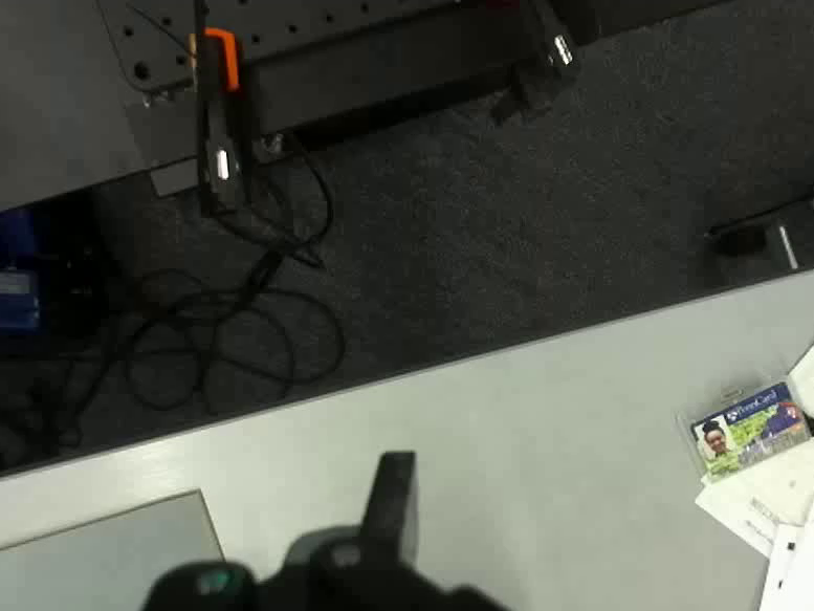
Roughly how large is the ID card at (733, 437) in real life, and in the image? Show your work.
True size ~ 8.7 cm
Opposite edges: (699, 453), (798, 409)
Size in the image = sqrt((798 - 699)**2 + (453 - 409)**2) = 108 px
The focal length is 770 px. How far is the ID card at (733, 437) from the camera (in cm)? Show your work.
Depth = focal length * true size / size in the image = 770 * 8.7 / 108 = 62.0 cm
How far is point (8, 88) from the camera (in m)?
0.504
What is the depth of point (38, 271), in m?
1.092
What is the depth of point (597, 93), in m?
1.241
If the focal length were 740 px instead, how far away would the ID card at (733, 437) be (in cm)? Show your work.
Depth = focal length * true size / size in the image = 740 * 8.7 / 108 = 59.6 cm
